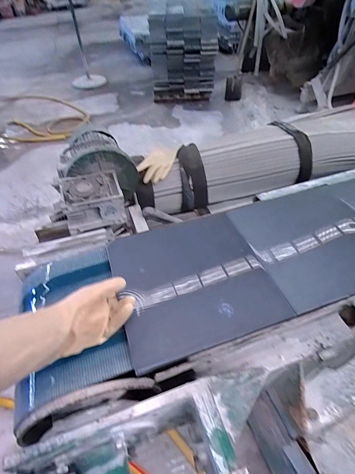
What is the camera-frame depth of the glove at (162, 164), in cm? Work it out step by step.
Opposite edges: (137, 170), (182, 145)
True size across the line of sight ≈ 19.1 cm
Size in the image = √((182 − 137)² + (170 − 145)²) = 51 px
Focal length ≈ 280 px
Distance from the camera = focal length × true size / size in the image = 280 × 19.1 / 51 = 104.9 cm
